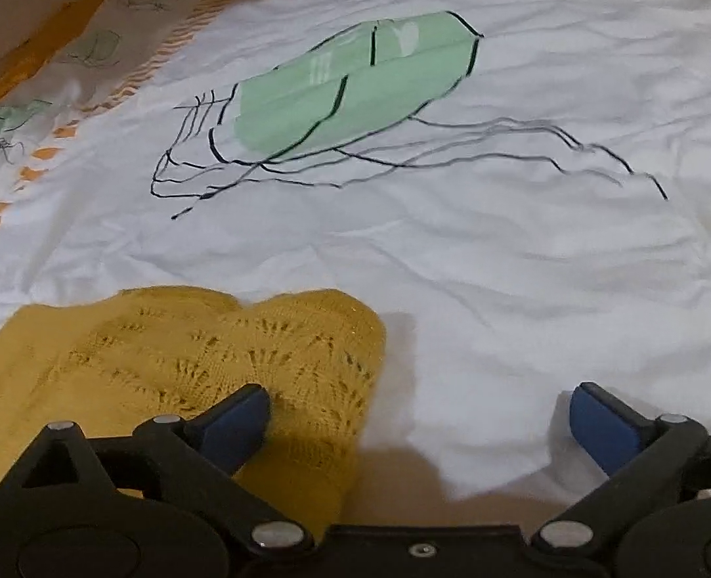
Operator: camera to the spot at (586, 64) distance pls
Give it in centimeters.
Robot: The camera is 28.1 cm from the spot at (586, 64).
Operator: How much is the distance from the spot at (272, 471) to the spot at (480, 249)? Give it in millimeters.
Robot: Around 117 mm, point to point.
